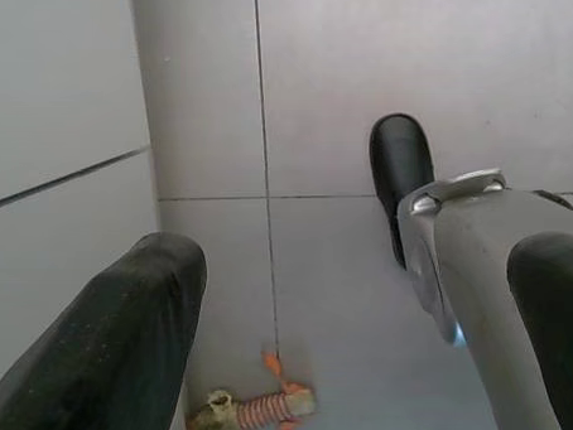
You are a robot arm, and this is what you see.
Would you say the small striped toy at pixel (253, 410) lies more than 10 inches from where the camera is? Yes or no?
Yes

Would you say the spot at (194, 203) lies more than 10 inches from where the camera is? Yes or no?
Yes

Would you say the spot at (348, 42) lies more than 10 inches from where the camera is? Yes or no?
Yes

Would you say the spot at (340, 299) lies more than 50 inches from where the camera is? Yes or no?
No

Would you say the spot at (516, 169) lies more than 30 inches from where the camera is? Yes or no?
No

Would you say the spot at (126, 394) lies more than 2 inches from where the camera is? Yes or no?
Yes

